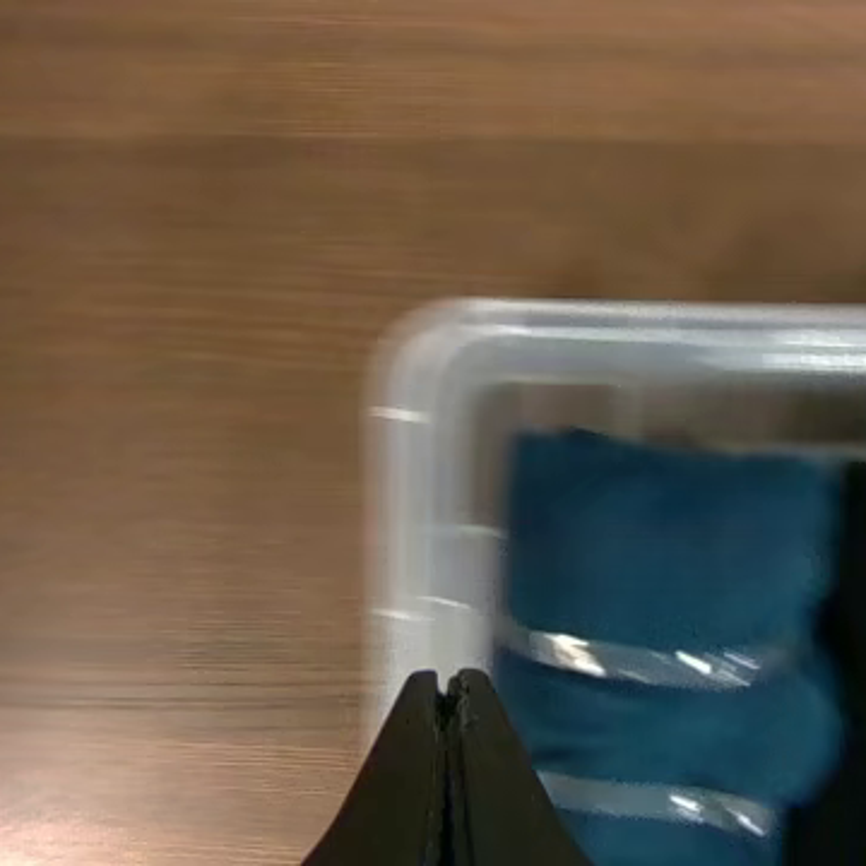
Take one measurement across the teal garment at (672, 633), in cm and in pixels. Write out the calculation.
Real size ≈ 12.6 cm
Endpoints: (656, 783), (693, 453)
Apparent size = √((693 - 656)² + (783 - 453)²) = 332 px
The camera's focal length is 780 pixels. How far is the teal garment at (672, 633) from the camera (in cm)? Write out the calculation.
Depth = focal length · real size / apparent size = 780 · 12.6 / 332 = 29.6 cm
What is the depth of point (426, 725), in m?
0.077
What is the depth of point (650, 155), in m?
0.347
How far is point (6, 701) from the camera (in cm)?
36.9
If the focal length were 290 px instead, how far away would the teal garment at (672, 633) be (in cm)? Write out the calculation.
Depth = focal length · real size / apparent size = 290 · 12.6 / 332 = 11.0 cm
